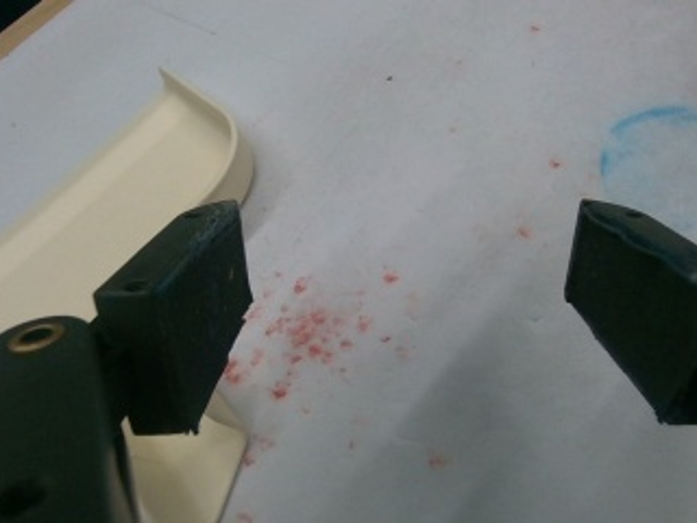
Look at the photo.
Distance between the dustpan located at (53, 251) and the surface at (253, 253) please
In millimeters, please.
102
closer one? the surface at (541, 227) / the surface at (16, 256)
surface at (541, 227)
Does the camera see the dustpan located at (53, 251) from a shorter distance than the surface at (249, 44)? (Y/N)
Y.
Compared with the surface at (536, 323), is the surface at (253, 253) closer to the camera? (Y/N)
N.
